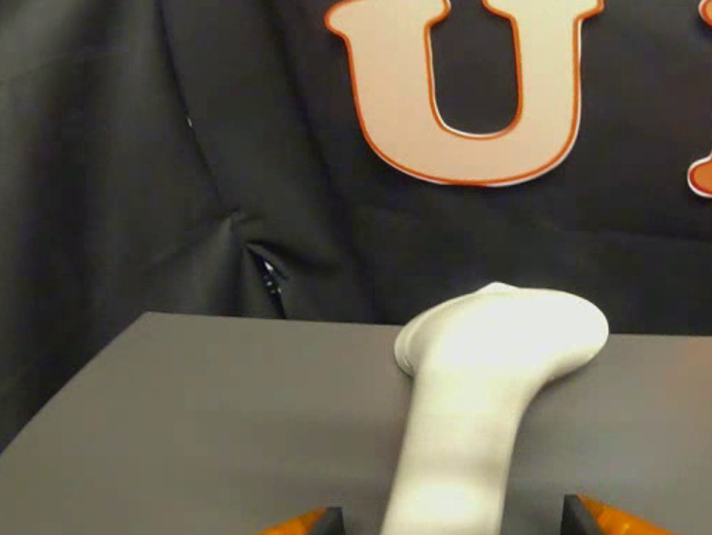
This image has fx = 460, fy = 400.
depth from camera for point (335,377)
Tell me briefly. Point (335,377) is at a depth of 0.224 m.
Which has the larger depth value, point (466,258) or point (600,83)? Tell me briefly. For point (466,258) versus point (600,83), the deeper object is point (466,258).
distance camera point (218,276)
Tell me briefly. The depth at point (218,276) is 0.662 m.
Tell me which of point (312,174) and point (465,45) sits nearer to the lens. Answer in a sentence. Between point (312,174) and point (465,45), the one more in the foreground is point (465,45).
Need depth of point (438,241) from the camera. Tell me briefly. Measured from the camera, point (438,241) is 0.614 m away.
